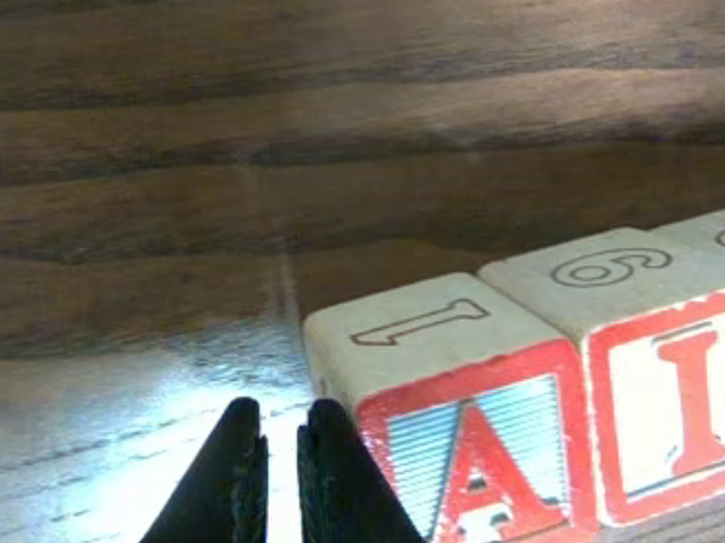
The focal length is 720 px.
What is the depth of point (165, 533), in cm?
6.4
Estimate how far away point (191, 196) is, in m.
0.107
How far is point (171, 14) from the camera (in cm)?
10.3
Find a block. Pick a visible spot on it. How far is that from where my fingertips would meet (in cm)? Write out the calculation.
Where the fingertips would meet: pixel (270, 441), depth ~ 9.5 cm
Block: pixel (664, 309), depth ~ 9.2 cm
Ahead = object depth - fingertip depth = 9.2 - 9.5 = -0.3 cm
Right of the fingertips ~ 5.0 cm
Down from the fingertips ~ -1.8 cm
Total distance = sqrt(ahead**2 + right**2 + down**2) = sqrt((-0.3)**2 + 5.0**2 + (-1.8)**2) = 5.3 cm
